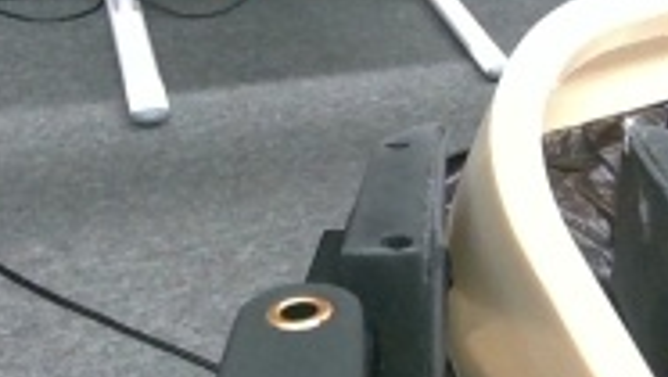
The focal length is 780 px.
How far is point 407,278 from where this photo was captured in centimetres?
7.6

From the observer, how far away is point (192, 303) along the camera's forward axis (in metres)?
1.236

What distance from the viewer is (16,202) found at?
4.462ft

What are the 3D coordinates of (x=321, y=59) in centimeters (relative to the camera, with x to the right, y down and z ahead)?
(-2.1, -28.2, 171.1)

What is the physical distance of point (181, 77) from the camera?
1629mm

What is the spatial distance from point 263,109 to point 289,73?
0.436 ft

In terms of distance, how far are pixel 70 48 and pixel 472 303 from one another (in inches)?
66.68

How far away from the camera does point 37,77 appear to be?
159.1cm

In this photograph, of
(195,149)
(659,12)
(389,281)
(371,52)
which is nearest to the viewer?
(389,281)

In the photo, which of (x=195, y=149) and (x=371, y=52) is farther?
(x=371, y=52)

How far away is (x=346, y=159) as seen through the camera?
1.492 meters

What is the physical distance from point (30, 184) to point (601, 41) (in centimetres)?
138.5

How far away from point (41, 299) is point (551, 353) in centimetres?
123.8

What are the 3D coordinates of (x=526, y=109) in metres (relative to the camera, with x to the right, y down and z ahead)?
(0.023, -0.010, 0.092)

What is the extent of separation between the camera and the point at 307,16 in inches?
72.04

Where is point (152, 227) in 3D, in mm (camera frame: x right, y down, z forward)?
(-288, 63, 1340)

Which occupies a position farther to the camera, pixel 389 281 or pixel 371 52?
pixel 371 52

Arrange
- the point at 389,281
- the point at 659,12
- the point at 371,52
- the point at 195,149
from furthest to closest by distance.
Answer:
1. the point at 371,52
2. the point at 195,149
3. the point at 659,12
4. the point at 389,281

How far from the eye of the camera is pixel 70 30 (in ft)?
5.598

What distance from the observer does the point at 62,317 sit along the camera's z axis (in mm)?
1205

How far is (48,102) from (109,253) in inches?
15.88

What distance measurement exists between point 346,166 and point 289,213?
0.161 meters
